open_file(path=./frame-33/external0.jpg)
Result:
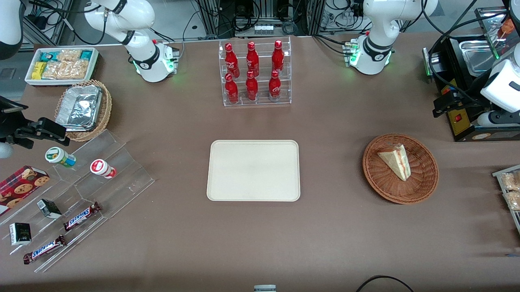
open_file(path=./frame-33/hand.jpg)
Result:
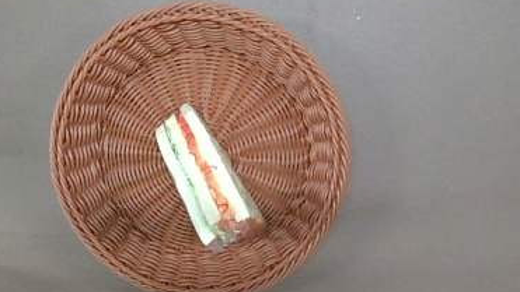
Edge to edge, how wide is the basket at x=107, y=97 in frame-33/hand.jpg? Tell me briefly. The basket at x=107, y=97 in frame-33/hand.jpg: about 28.9 cm.
